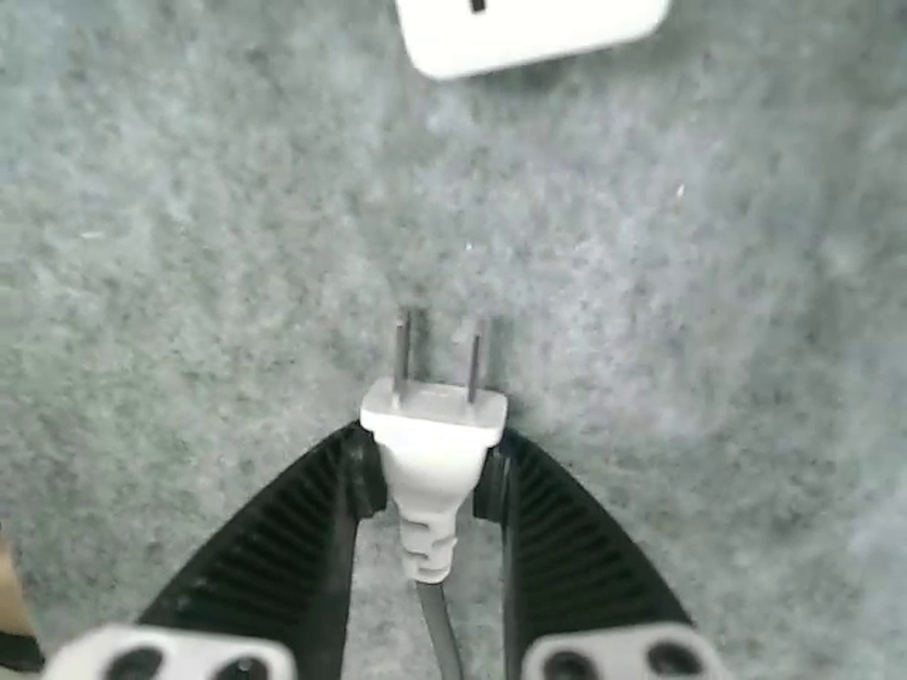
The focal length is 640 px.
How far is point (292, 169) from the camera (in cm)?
11.4
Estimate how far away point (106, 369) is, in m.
0.13
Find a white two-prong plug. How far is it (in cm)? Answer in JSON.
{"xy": [435, 431], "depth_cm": 11.8}
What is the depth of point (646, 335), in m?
0.13
